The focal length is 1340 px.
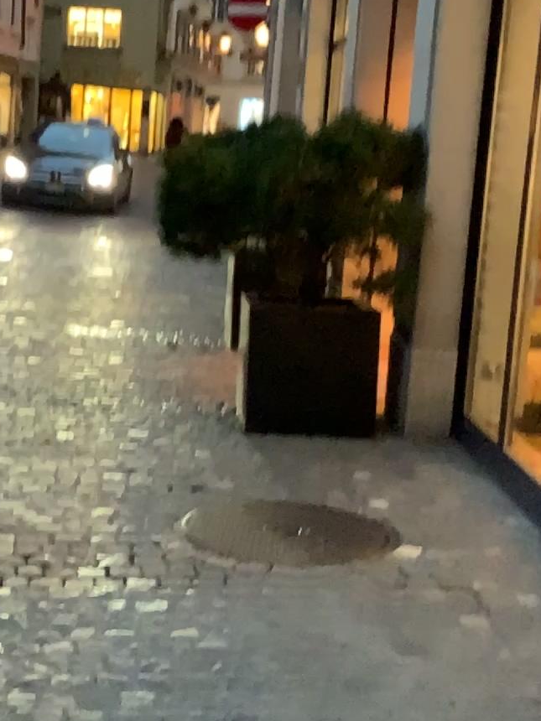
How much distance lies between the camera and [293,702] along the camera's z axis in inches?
125

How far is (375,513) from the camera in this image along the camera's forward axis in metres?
4.77

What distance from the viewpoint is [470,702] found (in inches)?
129

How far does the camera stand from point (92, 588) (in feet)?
12.7
